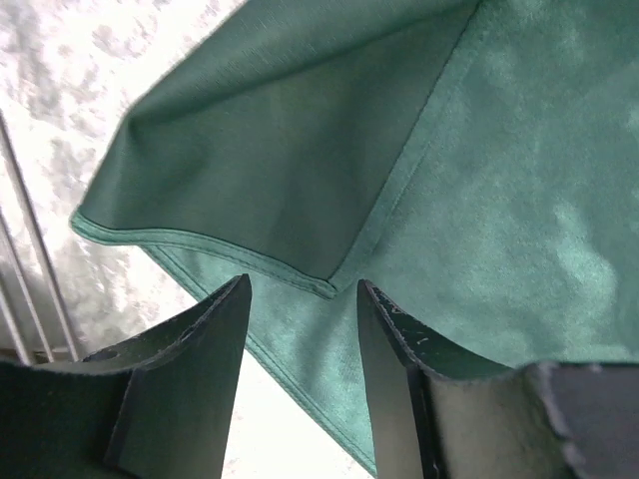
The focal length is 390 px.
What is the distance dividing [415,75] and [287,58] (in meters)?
0.049

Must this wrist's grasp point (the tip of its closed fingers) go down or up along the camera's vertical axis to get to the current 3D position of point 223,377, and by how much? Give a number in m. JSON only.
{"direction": "down", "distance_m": 0.020}

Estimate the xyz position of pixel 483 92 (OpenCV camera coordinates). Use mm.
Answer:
(64, -58, 150)

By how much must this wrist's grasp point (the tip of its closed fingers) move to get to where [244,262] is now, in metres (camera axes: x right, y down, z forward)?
(-0.027, -0.008, 0.027)

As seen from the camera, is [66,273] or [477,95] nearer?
[477,95]

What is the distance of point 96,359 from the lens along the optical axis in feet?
0.238

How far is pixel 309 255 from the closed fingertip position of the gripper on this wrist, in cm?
2.7

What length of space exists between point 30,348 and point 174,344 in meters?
0.162

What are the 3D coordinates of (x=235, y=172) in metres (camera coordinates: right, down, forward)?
(-0.035, -0.029, 0.163)

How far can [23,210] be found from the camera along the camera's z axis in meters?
0.170

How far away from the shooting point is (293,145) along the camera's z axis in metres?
0.159

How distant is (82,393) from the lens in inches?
1.84

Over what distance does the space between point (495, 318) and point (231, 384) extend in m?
0.127

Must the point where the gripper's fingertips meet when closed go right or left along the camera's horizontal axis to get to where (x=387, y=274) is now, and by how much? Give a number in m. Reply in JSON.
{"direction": "right", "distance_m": 0.037}

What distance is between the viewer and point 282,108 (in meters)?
0.154

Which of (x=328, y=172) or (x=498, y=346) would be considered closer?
(x=328, y=172)

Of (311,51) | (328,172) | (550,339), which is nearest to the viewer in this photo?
(311,51)

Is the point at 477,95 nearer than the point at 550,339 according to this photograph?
Yes

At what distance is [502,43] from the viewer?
0.144m

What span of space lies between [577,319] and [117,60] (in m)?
0.228

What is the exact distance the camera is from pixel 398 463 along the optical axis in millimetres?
74

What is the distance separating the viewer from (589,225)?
166mm

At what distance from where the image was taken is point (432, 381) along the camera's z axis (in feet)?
0.172

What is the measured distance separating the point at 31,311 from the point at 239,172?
12.6 centimetres

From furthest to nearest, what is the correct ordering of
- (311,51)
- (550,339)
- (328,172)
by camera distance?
(550,339) → (328,172) → (311,51)

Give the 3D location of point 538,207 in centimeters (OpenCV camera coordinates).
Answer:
(9.3, -1.5, 16.4)

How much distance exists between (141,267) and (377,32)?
141 mm
